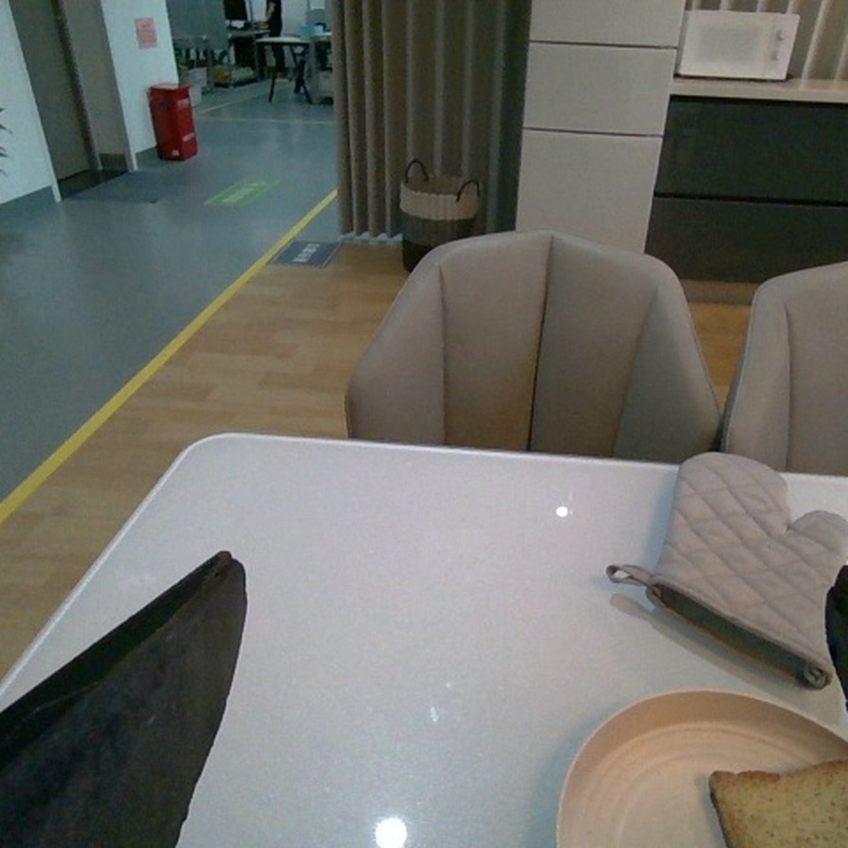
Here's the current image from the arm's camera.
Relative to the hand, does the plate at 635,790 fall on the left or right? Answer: right
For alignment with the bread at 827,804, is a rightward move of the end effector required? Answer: Yes.
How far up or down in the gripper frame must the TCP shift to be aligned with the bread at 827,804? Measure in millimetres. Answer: down 313
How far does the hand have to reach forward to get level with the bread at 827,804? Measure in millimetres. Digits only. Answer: 161
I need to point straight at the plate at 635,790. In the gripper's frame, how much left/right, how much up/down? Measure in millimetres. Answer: right 95; down 339
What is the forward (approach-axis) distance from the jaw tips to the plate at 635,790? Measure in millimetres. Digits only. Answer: 188
